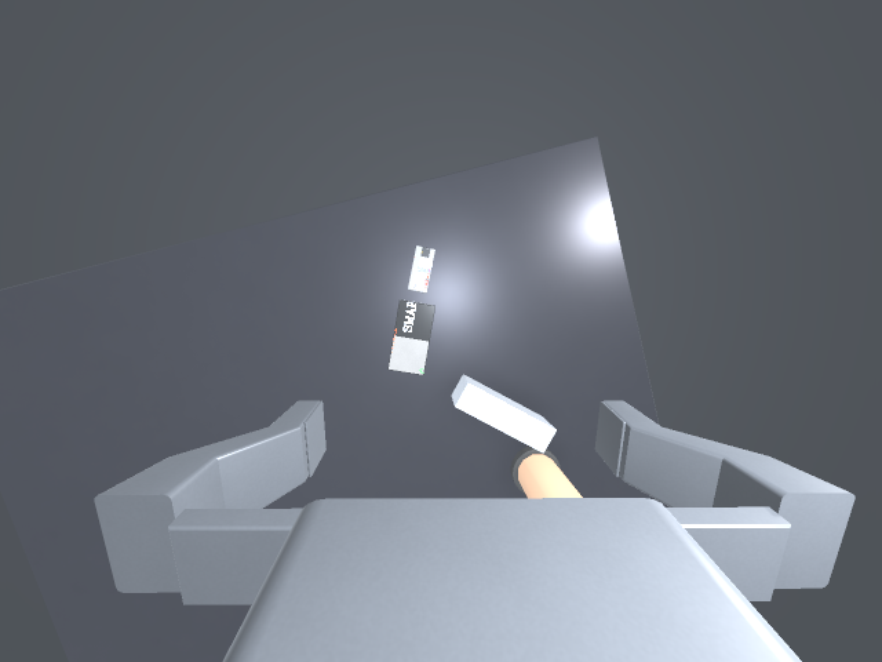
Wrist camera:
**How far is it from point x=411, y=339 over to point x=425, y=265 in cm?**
24.6 centimetres.

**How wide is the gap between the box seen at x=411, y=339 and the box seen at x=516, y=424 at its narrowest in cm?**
8.8 centimetres.

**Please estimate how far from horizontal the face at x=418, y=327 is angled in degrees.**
0 deg.

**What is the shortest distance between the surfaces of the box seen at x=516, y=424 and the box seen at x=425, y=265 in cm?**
16.1 centimetres.

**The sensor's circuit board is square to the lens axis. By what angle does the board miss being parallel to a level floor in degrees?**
5 deg.

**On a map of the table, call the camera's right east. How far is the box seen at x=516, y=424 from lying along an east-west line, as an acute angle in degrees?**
29 deg.

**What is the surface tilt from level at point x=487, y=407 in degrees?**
0 deg.

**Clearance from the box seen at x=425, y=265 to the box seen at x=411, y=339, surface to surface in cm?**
1.8 centimetres.

